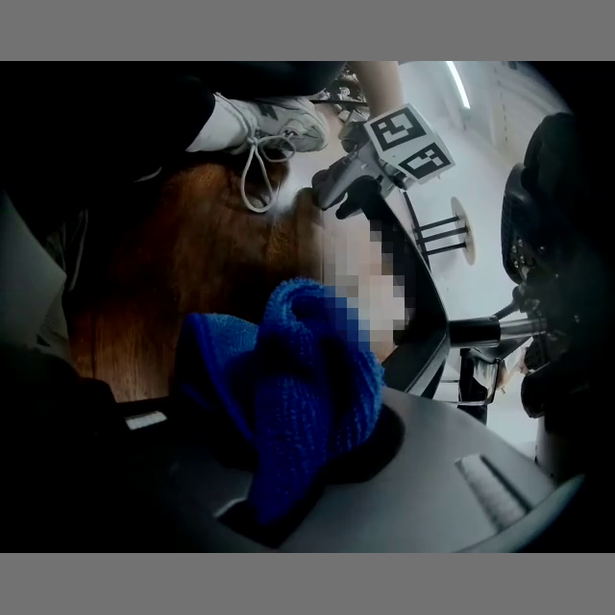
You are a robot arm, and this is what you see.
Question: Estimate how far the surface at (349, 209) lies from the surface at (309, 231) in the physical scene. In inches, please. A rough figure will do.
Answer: 3 inches.

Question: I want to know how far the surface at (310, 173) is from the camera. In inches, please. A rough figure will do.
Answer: 10 inches.

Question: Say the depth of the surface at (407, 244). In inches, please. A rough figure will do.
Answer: 7 inches.

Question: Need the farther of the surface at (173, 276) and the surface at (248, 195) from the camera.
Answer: The surface at (248, 195).

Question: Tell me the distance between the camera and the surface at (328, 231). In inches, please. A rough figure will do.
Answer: 10 inches.

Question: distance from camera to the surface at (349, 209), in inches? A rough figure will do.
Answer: 9 inches.

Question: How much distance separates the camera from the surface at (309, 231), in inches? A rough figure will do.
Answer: 9 inches.

